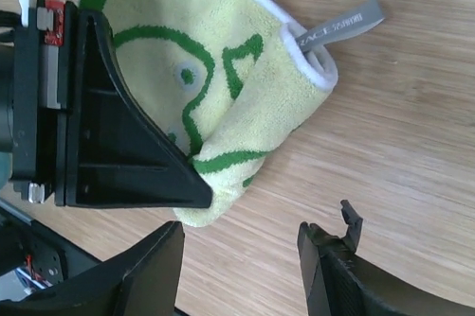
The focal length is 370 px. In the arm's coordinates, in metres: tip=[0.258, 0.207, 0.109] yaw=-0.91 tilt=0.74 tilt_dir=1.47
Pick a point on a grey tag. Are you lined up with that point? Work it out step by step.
Grey tag: pixel (364, 17)
Where the gripper would land if lowered straight down: (330, 164)
Gap right in the picture ≈ 0.015 m
Gap up in the picture ≈ 0.081 m
Picture right, in the arm's axes = (cos(yaw), sin(yaw)) = (cos(-0.91), sin(-0.91)) = (0.614, -0.790)
Picture up, in the arm's axes = (-sin(yaw), cos(yaw)) = (0.790, 0.614)
Move = gap right * picture right + gap up * picture up = 0.015 * (0.614, -0.790) + 0.081 * (0.790, 0.614) = (0.073, 0.038) m
Target = tip + move = (0.258, 0.207) + (0.073, 0.038) = (0.331, 0.245) m
Distance to move = sqrt(0.073^2 + 0.038^2) = 0.082 m
Lined up (within 0.02 m)? 0.082 >= 0.02, so no
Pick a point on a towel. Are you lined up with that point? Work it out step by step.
Towel: pixel (214, 66)
Where the gripper would land if lowered straight down: (330, 164)
Gap right in the picture ≈ -0.079 m
Gap up in the picture ≈ 0.053 m
Picture right, in the arm's axes = (cos(yaw), sin(yaw)) = (cos(-0.91), sin(-0.91)) = (0.614, -0.790)
Picture up, in the arm's axes = (-sin(yaw), cos(yaw)) = (0.790, 0.614)
Move = gap right * picture right + gap up * picture up = -0.079 * (0.614, -0.790) + 0.053 * (0.790, 0.614) = (-0.007, 0.095) m
Target = tip + move = (0.258, 0.207) + (-0.007, 0.095) = (0.251, 0.302) m
Distance to move = sqrt((-0.007)^2 + 0.095^2) = 0.095 m
Lined up (within 0.02 m)? 0.095 >= 0.02, so no
